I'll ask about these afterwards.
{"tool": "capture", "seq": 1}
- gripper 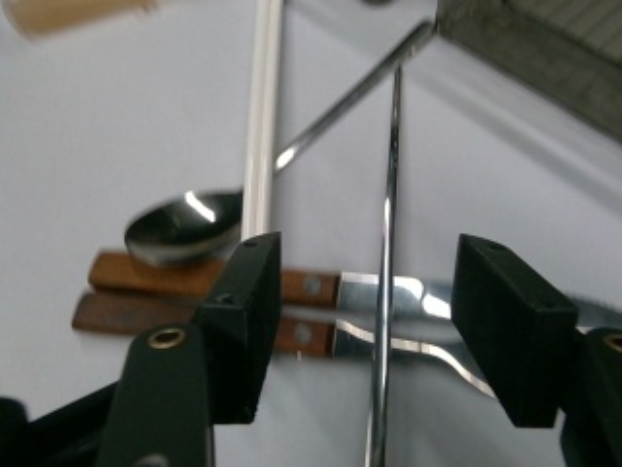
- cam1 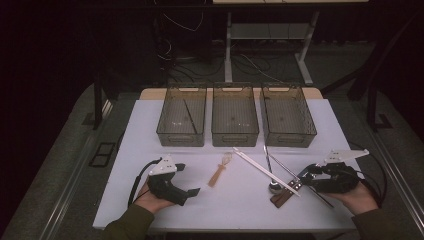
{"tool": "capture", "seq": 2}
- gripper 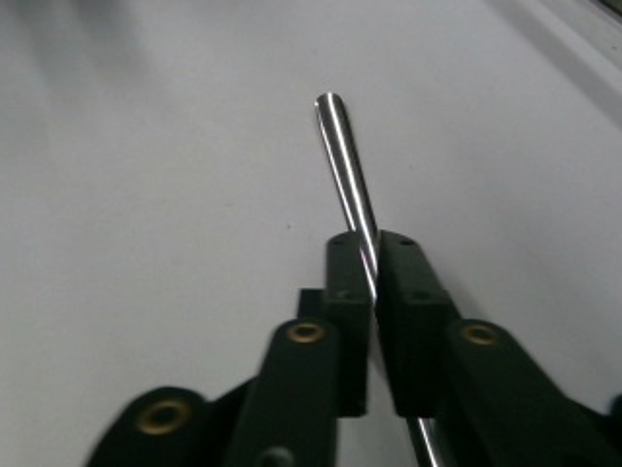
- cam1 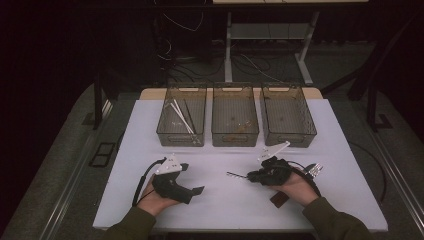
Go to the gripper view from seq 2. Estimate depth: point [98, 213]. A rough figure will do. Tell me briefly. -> 15 cm or so.
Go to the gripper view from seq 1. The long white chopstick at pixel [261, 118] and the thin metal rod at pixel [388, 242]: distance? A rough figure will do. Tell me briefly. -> My estimate is 8 cm.
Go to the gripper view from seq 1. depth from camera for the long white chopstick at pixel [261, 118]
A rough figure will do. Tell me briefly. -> It's about 20 cm away.
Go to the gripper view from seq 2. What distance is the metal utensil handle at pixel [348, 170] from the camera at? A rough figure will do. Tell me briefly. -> 14 cm, roughly.
